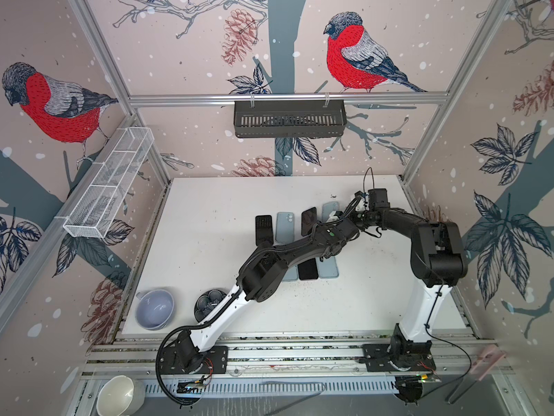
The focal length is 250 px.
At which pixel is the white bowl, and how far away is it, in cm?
(121, 395), 68.5 cm
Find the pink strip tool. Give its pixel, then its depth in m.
(491, 355), 0.751 m
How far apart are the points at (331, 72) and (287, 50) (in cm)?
17.7
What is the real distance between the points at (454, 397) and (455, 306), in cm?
27.8
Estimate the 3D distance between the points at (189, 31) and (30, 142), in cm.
56.0
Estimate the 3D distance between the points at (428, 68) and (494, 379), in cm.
100.1
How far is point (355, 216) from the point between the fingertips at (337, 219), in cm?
11.0
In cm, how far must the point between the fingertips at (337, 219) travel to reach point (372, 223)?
20.9
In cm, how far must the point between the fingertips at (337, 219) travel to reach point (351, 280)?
24.0
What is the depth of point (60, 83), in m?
0.692
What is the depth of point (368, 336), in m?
0.812
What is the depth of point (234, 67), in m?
0.906
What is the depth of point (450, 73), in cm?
90.8
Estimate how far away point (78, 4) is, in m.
0.725
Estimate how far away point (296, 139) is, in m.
1.148
